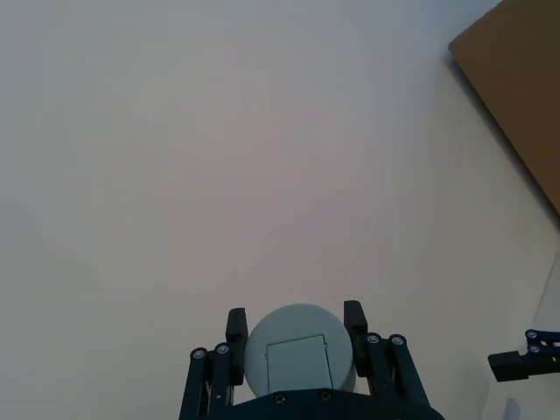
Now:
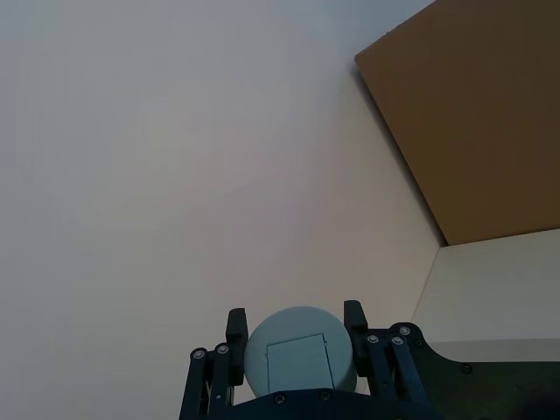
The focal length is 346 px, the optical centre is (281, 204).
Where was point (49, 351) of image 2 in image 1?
[203, 343]
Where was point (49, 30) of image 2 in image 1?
[181, 73]
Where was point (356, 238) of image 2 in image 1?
[464, 234]
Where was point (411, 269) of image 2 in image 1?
[530, 265]
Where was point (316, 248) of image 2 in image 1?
[423, 247]
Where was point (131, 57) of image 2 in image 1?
[243, 84]
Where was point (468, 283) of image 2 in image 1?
out of view
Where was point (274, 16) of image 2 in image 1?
[363, 20]
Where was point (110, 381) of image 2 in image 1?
hidden
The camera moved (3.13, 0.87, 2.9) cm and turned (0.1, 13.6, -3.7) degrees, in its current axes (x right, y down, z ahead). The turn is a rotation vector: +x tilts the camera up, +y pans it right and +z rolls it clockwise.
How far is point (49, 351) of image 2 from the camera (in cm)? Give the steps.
Same point in image 1: (203, 343)
Lens distortion: small
With the camera's turn undone = (203, 343) rotated by (-0.1, -13.6, 3.7) degrees = (100, 348)
Parallax in x = 100 − 49 = 51 px
Pixels from centre = 100 − 281 = -181 px
Depth = (focal length × move right − pixels from centre × move ahead) / parallax = (346 × 3.13 − (-181) × 2.9) / 51 = (1082.98 − (-524.9)) / 51 = 1607.88 / 51 = 31.5 cm
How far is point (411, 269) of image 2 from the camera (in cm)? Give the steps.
Same point in image 1: (530, 265)
Lens distortion: small
With the camera's turn undone = (530, 265) rotated by (-0.1, -13.6, 3.7) degrees = (418, 270)
Parallax in x = 418 − 411 = 7 px, too small to triangulate
Estimated depth ≈ 79.3 cm
